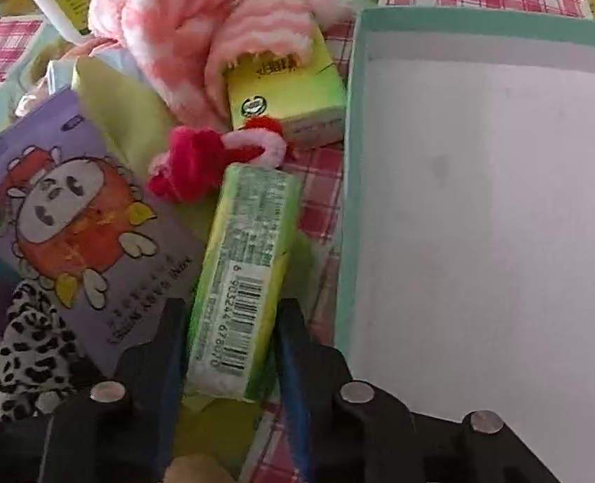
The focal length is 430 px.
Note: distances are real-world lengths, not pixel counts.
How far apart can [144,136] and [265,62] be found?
5.8cm

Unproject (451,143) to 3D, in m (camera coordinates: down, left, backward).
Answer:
(-0.038, -0.064, -0.164)

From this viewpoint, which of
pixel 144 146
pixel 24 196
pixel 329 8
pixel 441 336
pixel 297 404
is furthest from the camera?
pixel 329 8

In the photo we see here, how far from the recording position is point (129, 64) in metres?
0.173

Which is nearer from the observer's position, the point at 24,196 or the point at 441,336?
the point at 24,196

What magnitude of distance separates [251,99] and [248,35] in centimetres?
2.7

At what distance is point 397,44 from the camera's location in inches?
6.86

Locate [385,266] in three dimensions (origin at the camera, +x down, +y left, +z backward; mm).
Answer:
(9, -31, -150)

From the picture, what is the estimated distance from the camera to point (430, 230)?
0.500 ft

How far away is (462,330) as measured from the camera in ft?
0.452

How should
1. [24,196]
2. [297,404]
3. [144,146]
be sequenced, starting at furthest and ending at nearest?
[144,146], [24,196], [297,404]

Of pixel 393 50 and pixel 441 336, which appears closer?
pixel 441 336

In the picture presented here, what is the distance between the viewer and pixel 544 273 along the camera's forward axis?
140mm

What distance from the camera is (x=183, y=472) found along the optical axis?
4.86 inches

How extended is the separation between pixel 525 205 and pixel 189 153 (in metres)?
0.126

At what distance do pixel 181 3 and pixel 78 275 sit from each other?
0.115 m

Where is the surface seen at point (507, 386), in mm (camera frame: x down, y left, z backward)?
(50, -72, -128)

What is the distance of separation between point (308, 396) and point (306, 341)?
19 mm

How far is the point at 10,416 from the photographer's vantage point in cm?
10.9

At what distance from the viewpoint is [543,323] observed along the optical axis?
134mm

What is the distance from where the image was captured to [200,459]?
0.425 ft

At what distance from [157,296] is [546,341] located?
134mm

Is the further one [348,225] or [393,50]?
[393,50]
